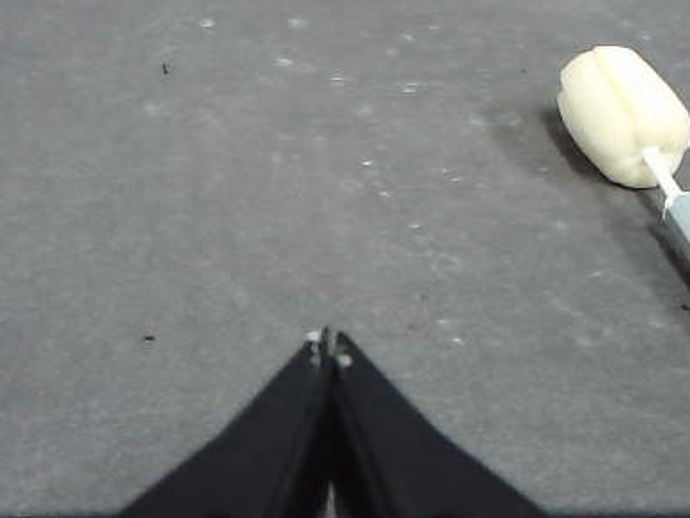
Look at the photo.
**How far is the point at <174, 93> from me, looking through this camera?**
Its depth is about 45.9 cm.

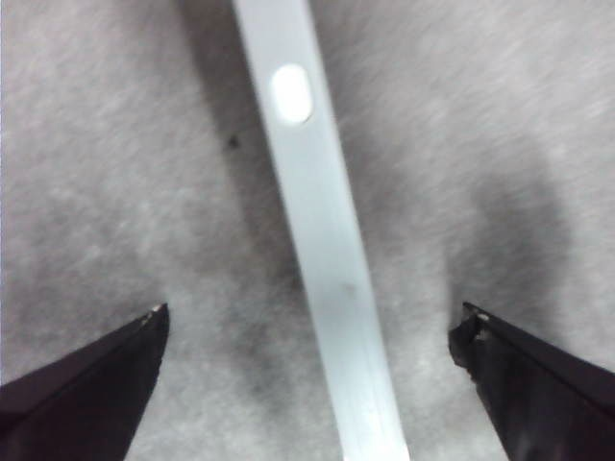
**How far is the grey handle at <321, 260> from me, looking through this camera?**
Its depth is about 12.3 cm.

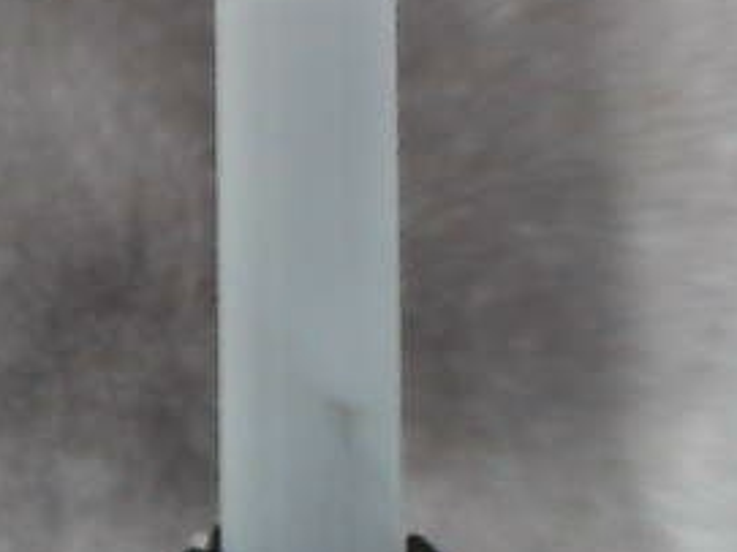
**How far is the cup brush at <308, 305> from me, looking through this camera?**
Its depth is about 11.6 cm.

